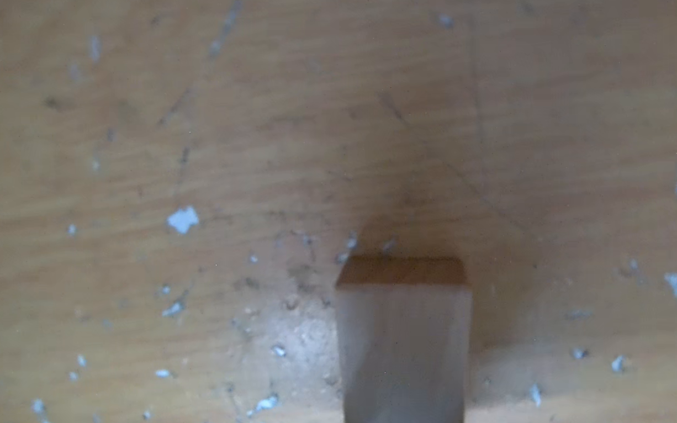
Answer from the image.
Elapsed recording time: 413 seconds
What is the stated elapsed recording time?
413 seconds
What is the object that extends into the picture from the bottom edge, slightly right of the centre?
A block-like object, greyish with a brown end
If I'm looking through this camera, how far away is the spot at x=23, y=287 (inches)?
Estimated at 4.3 inches.
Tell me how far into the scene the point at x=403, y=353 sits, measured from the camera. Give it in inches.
The depth is 3.1 inches.
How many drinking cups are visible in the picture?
There are no drinking cups visible in the picture.
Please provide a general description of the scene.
The photo shows a worn, wood-grained surface marked by dark scratches and scattered with small whitish flecks. A block-like object with a greyish face and a brown end enters from the bottom edge. The image is somewhat blurry, and a soft patch of light appears to the left of the object.
